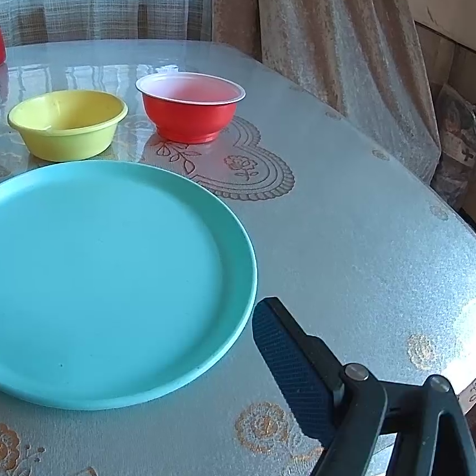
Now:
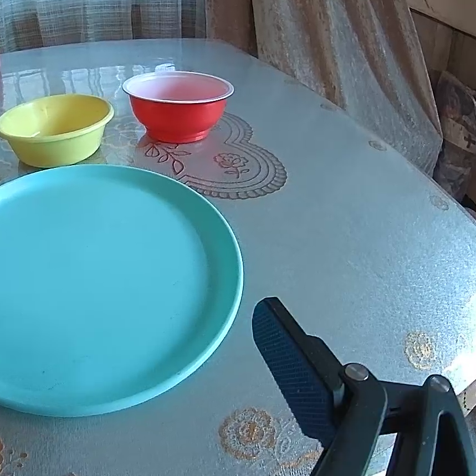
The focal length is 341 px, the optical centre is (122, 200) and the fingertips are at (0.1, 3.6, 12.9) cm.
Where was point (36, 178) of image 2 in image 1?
[47, 172]
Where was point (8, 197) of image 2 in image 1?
[19, 190]
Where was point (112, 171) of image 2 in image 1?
[124, 168]
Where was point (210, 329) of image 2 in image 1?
[226, 327]
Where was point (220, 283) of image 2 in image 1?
[234, 283]
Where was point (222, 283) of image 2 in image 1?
[236, 283]
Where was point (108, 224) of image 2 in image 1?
[122, 221]
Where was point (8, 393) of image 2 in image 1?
[25, 386]
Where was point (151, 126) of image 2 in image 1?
[162, 125]
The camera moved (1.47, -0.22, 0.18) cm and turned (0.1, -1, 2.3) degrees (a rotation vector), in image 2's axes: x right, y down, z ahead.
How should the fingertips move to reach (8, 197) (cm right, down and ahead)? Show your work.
Match in image 1: (19, 190)
Lens distortion: too large to triangulate
Depth ≈ 26.9 cm
Right of the camera ≈ -9.4 cm
Down from the camera ≈ -0.3 cm
Offset = (right, down, depth) − fingertips = (-9.4, -0.3, 26.9) − (0.1, 3.6, 12.9) = (-9.5, -3.9, 14.0) cm
Is that point where the fingertips would close? no
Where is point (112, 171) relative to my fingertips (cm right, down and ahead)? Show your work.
Match in image 1: (124, 168)
Lens distortion: small
Corrected for the turn = (124, 168) rotated by (-0.1, 1, -2.3) degrees = (129, 168)
Shift in x = 129 − 112 = 17 px
Pixels from centre = 129 − 122 = 7 px
Depth = (focal length × move right − pixels from centre × move ahead) / shift = (341 × 1.47 − 7 × 0.18) / 17 = (501.27 − 1.26) / 17 = 500.01 / 17 = 29.4 cm
Right of the camera = (x − centre x) × depth / focal length = (112 − 122) × 29.4 / 341 = -0.9 cm
Down from the camera = (y − centre y) × depth / focal length = (171 − 200) × 29.4 / 341 = -2.5 cm
Offset = (right, down, depth) − fingertips = (-0.9, -2.5, 29.4) − (0.1, 3.6, 12.9) = (-1.0, -6.1, 16.5) cm
Is that point where the fingertips would close? no
